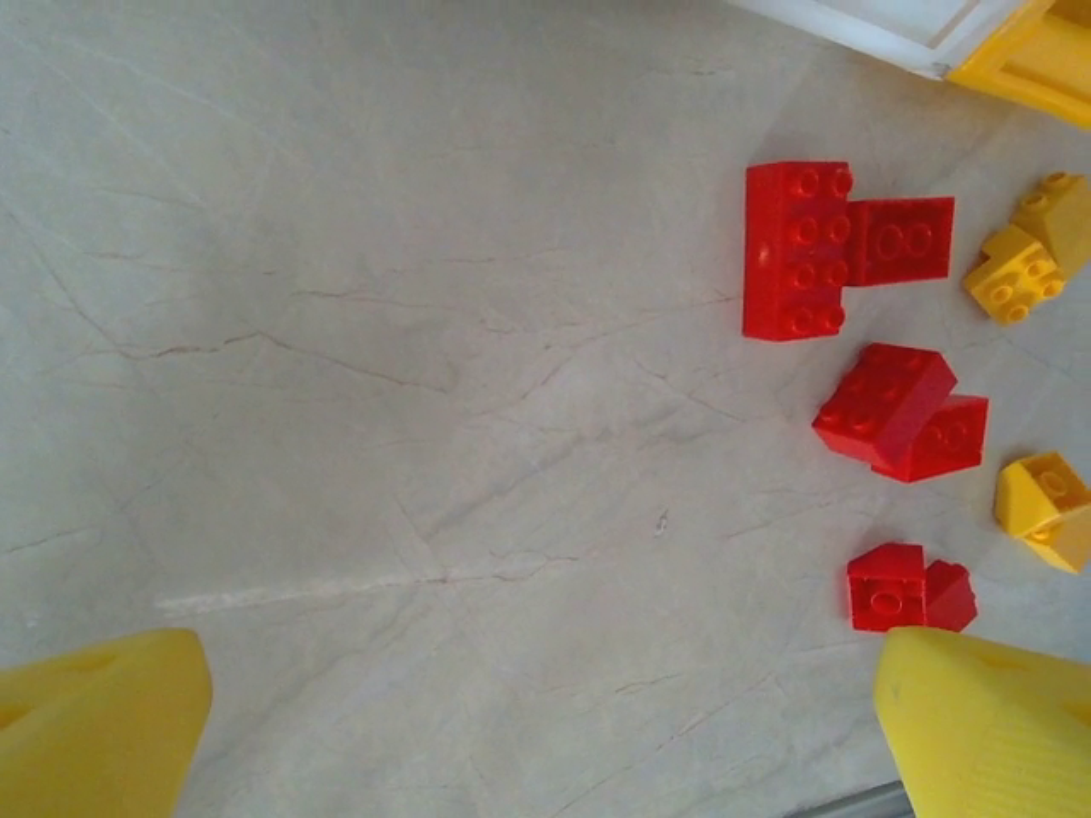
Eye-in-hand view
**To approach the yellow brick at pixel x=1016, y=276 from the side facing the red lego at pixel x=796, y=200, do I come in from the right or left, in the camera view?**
left

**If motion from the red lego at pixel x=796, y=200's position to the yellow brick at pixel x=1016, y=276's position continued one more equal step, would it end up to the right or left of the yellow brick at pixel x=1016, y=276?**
right

